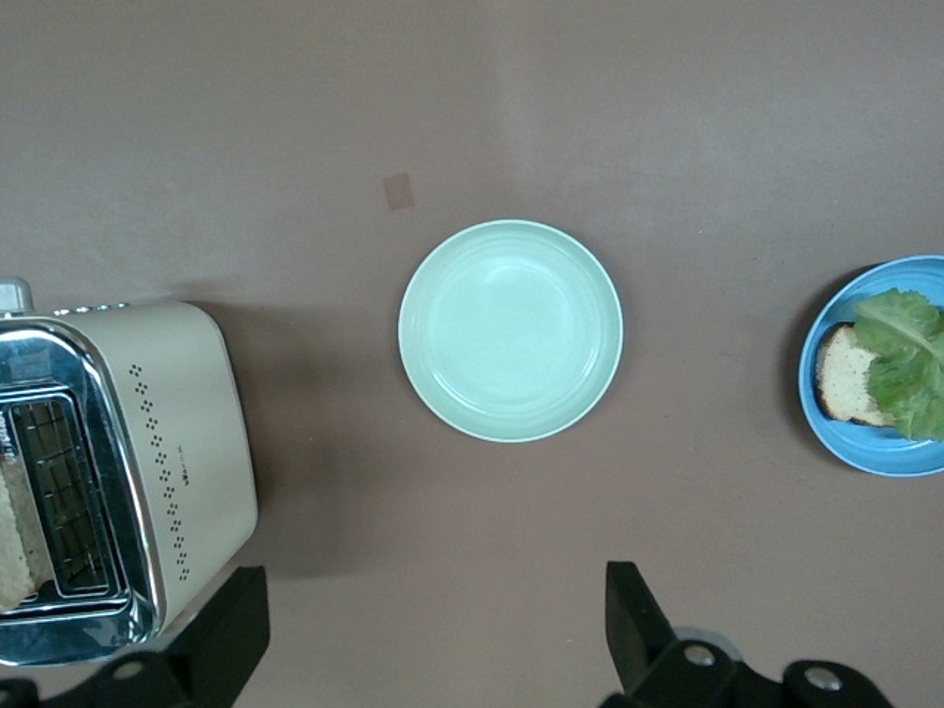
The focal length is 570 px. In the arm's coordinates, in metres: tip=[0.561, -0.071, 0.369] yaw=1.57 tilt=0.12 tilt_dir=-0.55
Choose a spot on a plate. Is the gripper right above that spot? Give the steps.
Plate: at (509, 310)
Going straight down, the gripper lands at: (490, 352)
Offset right in the picture ≈ 0.019 m
Offset up in the picture ≈ 0.039 m
Picture right, in the arm's axes = (cos(yaw), sin(yaw)) = (cos(1.57), sin(1.57)) = (0.001, 1.000)
Picture up, in the arm's axes = (-sin(yaw), cos(yaw)) = (-1.000, 0.001)
Move = offset right × picture right + offset up × picture up = 0.019 × (0.001, 1.000) + 0.039 × (-1.000, 0.001) = (-0.039, 0.019) m
New position = tip + move = (0.561, -0.071) + (-0.039, 0.019) = (0.522, -0.052) m
Distance to move = √((-0.039)² + 0.019²) = 0.043 m
Lined up (within 0.02 m)? 0.043 ≥ 0.02, so no
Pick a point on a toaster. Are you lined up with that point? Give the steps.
Toaster: at (123, 428)
Going straight down, the gripper lands at: (490, 352)
Offset right in the picture ≈ -0.240 m
Offset up in the picture ≈ -0.019 m
Picture right, in the arm's axes = (cos(yaw), sin(yaw)) = (cos(1.57), sin(1.57)) = (0.001, 1.000)
Picture up, in the arm's axes = (-sin(yaw), cos(yaw)) = (-1.000, 0.001)
Move = offset right × picture right + offset up × picture up = -0.240 × (0.001, 1.000) + (-0.019) × (-1.000, 0.001) = (0.019, -0.240) m
New position = tip + move = (0.561, -0.071) + (0.019, -0.240) = (0.580, -0.311) m
Distance to move = √(0.019² + (-0.240)²) = 0.241 m
Lined up (within 0.02 m)? 0.241 ≥ 0.02, so no
